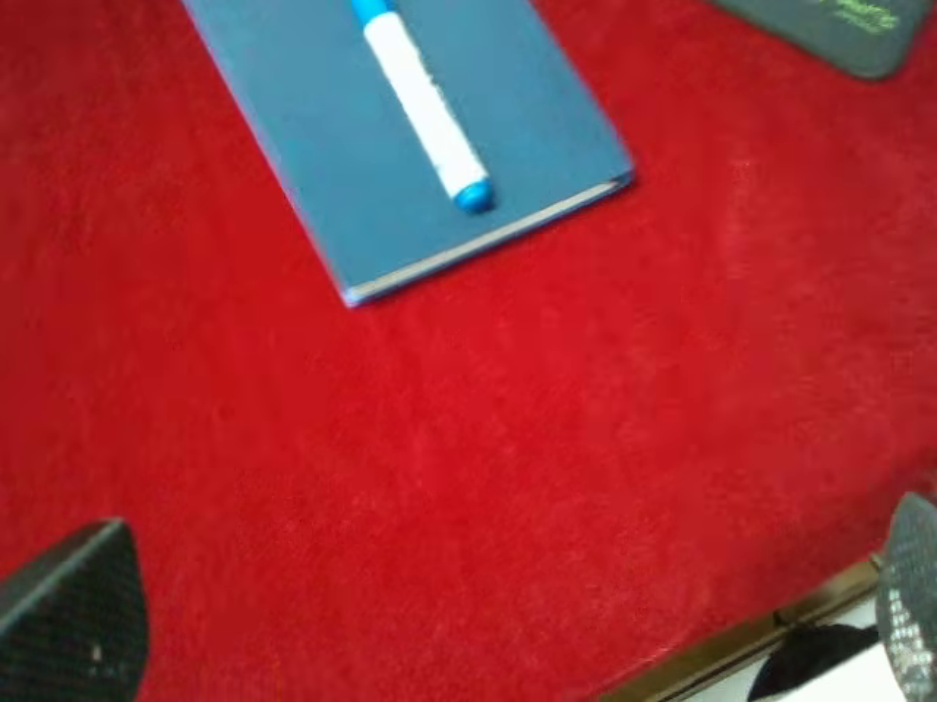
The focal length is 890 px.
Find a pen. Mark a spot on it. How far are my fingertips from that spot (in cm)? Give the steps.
Where the fingertips would meet: pixel (501, 572), depth ≈ 12.4 cm
Pen: pixel (463, 176), depth ≈ 39.7 cm
Ahead = object depth - fingertip depth = 39.7 - 12.4 = 27.3 cm
Right of the fingertips ≈ -1.0 cm
Down from the fingertips ≈ -11.1 cm
Total distance = sqrt(ahead^2 + right^2 + down^2) = sqrt(27.3^2 + (-1.0)^2 + (-11.1)^2) = 29.5 cm
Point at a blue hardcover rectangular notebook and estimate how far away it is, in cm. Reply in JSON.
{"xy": [316, 101], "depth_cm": 41.7}
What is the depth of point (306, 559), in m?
0.367
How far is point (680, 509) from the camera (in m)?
0.387
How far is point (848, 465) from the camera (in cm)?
40.0
